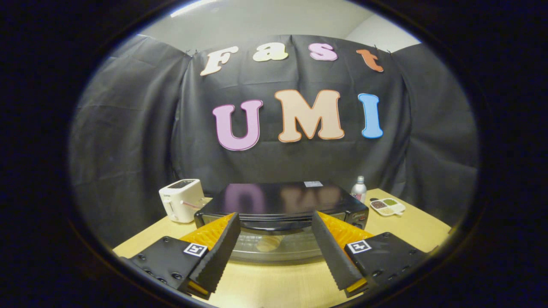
the surface at 338,113 ↔ the surface at 167,199 distance (millimeters) = 939
the small silver bottle at 359,189 observed depth (millimeters) = 450
farther from camera (the surface at 167,199 vs the surface at 258,176) = surface at 258,176
camera proximity the white divided dish at 387,207 vs the surface at 368,154 = white divided dish at 387,207
the surface at 332,98 distance from viewpoint (millimeters) = 672
